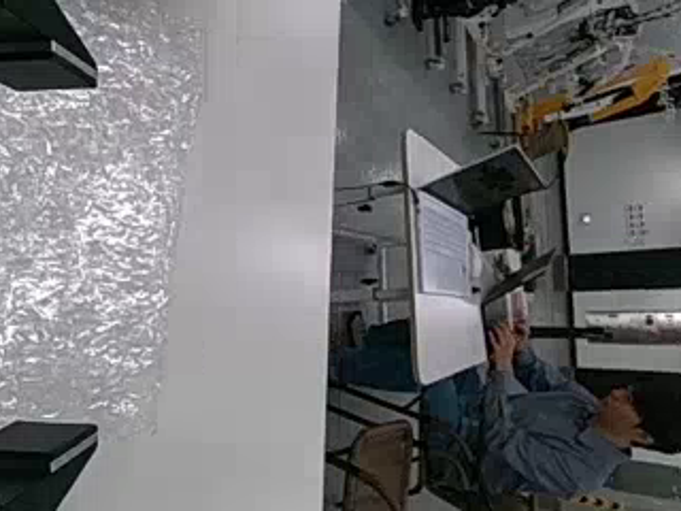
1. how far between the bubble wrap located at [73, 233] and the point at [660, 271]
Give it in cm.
784.1
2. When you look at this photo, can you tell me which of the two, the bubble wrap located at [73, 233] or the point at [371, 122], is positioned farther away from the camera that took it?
point at [371, 122]
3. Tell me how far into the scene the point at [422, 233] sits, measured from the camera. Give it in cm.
108.6
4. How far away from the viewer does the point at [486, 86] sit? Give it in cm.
458.1
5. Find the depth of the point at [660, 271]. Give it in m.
6.605
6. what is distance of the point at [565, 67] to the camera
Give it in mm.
4543
